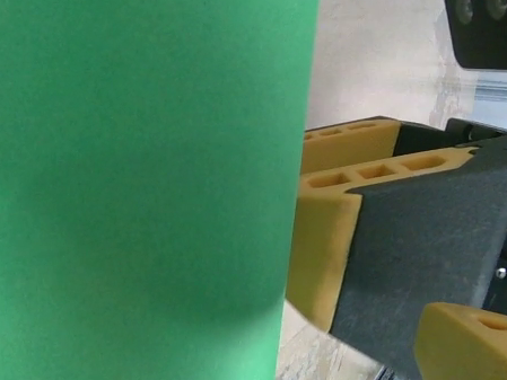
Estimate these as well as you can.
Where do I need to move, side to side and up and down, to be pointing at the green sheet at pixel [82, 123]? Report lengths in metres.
Left 0.025 metres, then up 0.037 metres.
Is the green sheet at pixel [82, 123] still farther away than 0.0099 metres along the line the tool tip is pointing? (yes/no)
Yes.
